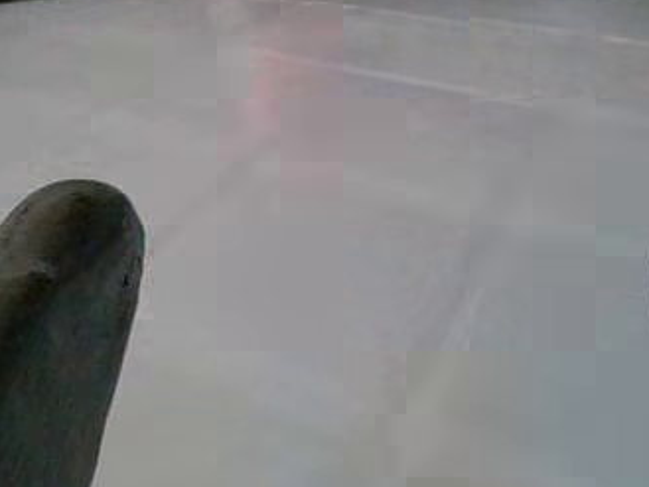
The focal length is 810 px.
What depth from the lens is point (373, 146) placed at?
33.4cm

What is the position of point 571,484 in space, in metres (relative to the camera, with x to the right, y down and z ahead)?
(0.053, 0.052, 0.174)

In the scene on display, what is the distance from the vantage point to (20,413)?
0.224ft

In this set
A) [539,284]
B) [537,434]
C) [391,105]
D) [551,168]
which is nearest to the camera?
[537,434]

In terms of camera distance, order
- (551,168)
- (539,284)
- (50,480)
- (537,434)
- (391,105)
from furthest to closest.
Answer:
(391,105), (551,168), (539,284), (537,434), (50,480)

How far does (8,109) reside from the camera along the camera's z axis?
15.89 inches

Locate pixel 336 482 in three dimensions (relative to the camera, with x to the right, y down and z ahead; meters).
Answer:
(0.003, 0.052, 0.180)

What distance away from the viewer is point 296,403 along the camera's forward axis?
202 millimetres

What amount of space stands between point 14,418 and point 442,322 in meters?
0.170

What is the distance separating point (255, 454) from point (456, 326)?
69 millimetres

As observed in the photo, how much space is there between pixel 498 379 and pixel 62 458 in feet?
0.475

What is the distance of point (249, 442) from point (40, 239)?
11.9 cm

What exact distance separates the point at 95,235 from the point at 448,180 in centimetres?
22.6

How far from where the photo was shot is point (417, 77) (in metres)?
0.403

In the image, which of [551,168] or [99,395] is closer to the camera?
[99,395]

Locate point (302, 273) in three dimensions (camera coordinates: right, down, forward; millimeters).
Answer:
(-7, 9, 253)

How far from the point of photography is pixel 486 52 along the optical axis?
0.431 meters

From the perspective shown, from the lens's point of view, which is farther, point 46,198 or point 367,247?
point 367,247

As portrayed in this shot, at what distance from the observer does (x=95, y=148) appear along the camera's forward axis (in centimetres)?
35.1

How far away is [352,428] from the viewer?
193 mm

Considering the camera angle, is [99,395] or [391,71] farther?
[391,71]

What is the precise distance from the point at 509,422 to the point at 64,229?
0.441 feet

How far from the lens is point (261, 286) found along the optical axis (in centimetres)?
24.8
